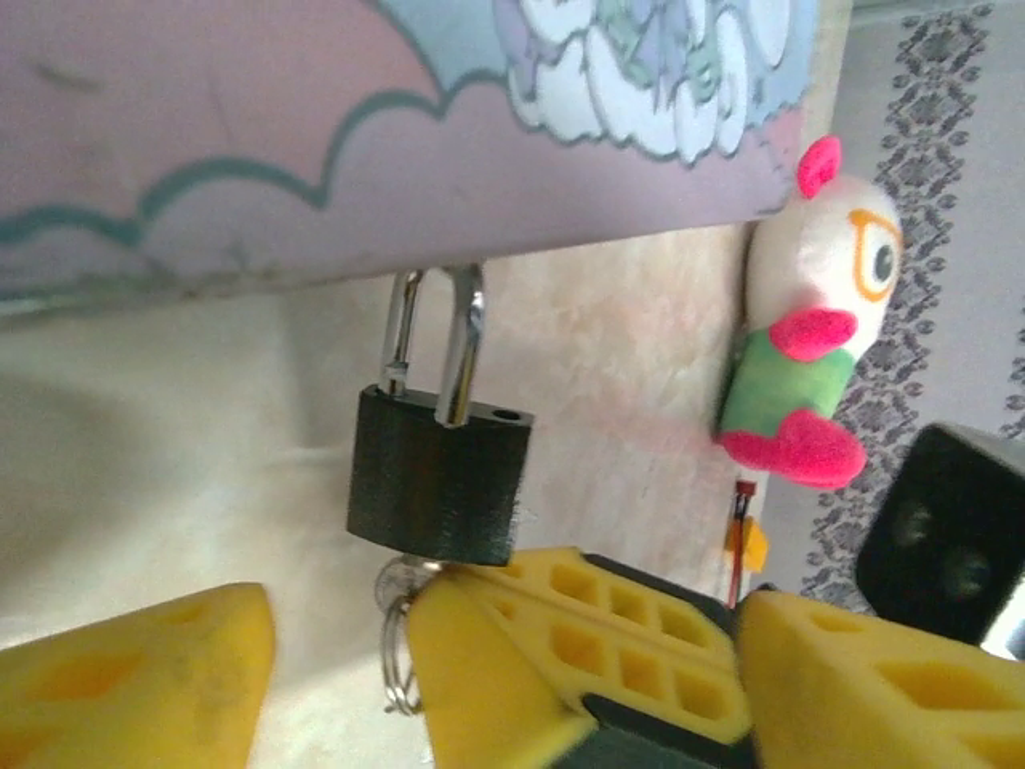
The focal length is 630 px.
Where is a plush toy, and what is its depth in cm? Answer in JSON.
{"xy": [824, 260], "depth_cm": 34.4}
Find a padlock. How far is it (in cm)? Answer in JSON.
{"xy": [439, 460], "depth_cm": 11.1}
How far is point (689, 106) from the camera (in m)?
0.09
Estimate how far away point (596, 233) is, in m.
0.07
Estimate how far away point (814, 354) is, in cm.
35.2
